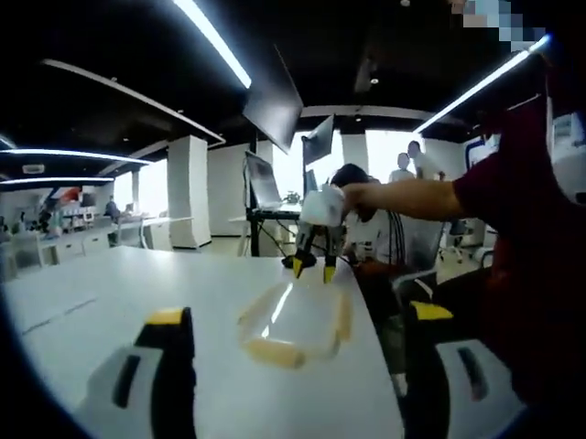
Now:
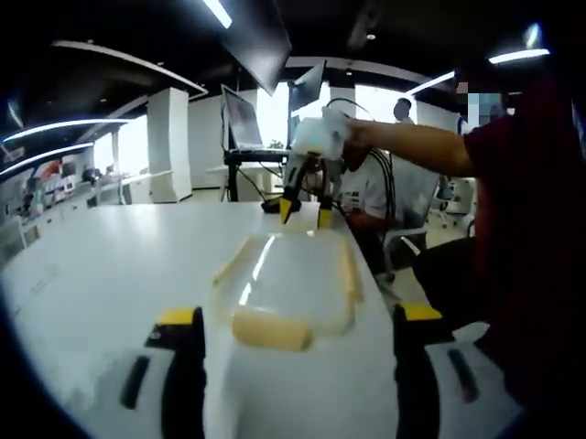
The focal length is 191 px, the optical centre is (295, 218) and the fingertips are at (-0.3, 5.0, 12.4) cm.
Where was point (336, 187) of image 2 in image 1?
[339, 246]
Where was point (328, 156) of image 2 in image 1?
[328, 225]
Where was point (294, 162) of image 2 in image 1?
[303, 229]
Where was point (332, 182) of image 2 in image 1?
[335, 243]
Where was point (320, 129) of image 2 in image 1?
[320, 203]
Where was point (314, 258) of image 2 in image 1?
[318, 306]
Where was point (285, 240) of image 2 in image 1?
[297, 291]
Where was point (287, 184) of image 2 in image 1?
[298, 246]
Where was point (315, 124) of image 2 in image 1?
[317, 198]
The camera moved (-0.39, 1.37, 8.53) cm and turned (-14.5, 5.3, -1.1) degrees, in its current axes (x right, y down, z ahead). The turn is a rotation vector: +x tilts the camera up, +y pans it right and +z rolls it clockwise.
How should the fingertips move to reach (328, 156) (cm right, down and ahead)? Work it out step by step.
Match in image 1: (328, 225)
Lens distortion: too large to triangulate
Estimated depth: about 27.1 cm
Right of the camera: about 4.8 cm
Down from the camera: about -9.2 cm
From the fingertips = (right, down, depth) - fingertips = (4.8, -9.2, 27.1) - (-0.3, 5.0, 12.4) = (5.1, -14.2, 14.7) cm
Would closing now pinch that exact spot? no
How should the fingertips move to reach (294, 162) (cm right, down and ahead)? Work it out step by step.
Match in image 1: (303, 229)
Lens distortion: too large to triangulate
Estimated depth: about 32.7 cm
Right of the camera: about -0.3 cm
Down from the camera: about -9.9 cm
From the fingertips = (right, down, depth) - fingertips = (-0.3, -9.9, 32.7) - (-0.3, 5.0, 12.4) = (0.0, -14.9, 20.3) cm
Would closing now pinch that exact spot? no
